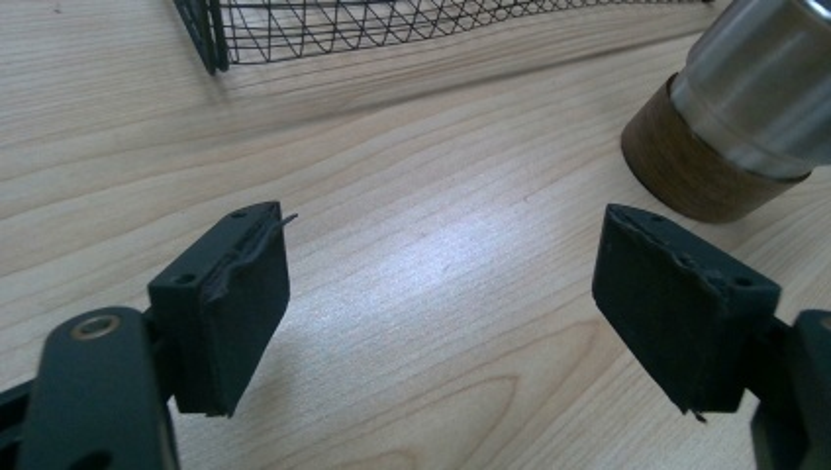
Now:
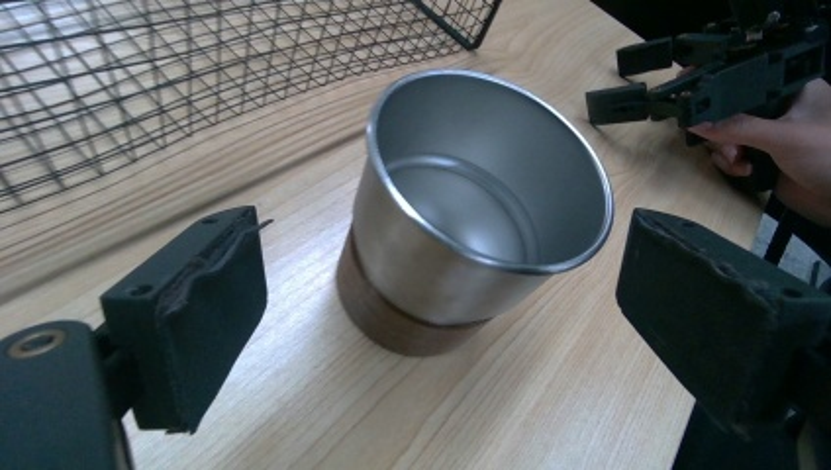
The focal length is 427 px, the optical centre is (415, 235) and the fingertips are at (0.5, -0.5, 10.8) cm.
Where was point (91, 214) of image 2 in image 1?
[438, 62]
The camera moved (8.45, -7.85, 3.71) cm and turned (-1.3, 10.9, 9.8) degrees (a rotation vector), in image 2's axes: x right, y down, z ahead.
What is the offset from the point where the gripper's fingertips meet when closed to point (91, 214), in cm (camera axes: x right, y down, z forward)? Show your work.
Match in image 1: (438, 62)
Lens distortion: small
Corrected for the turn = (438, 62) rotated by (1.3, -10.9, -9.8) degrees = (325, 54)
Disparity in x = 325 - 91 = 234 px
Pixels from centre = 325 - 415 = -90 px
Depth = (focal length * move right - pixels from centre * move ahead) / disparity = (427 * 8.45 - (-90) * 3.71) / 234 = (3608.15 - (-333.9)) / 234 = 3942.05 / 234 = 16.8 cm
Right of the camera ≈ -12.9 cm
Down from the camera ≈ -0.8 cm
From the fingertips = (right, down, depth) - fingertips = (-12.9, -0.8, 16.8) - (0.5, -0.5, 10.8) = (-13.4, -0.3, 6.0) cm
Between the fingers? no
